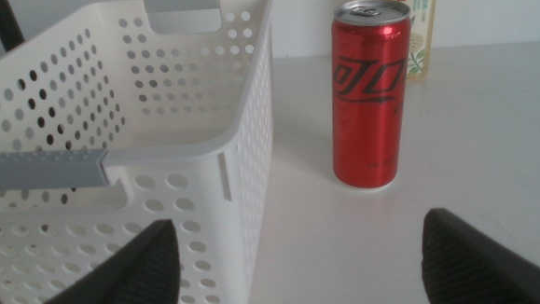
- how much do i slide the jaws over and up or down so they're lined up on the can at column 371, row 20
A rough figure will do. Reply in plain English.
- The gripper is lined up with the can at column 371, row 20 once it moves 5 cm to the right and 4 cm up.
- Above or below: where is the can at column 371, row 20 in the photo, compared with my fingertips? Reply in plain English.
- The can at column 371, row 20 appears above the fingertips in the photo.
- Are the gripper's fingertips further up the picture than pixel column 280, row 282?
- Yes.
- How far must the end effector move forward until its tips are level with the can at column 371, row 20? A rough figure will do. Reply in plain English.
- Counting only the direction the gripper points, the can at column 371, row 20 is ahead of the jaw tips by 19 cm.
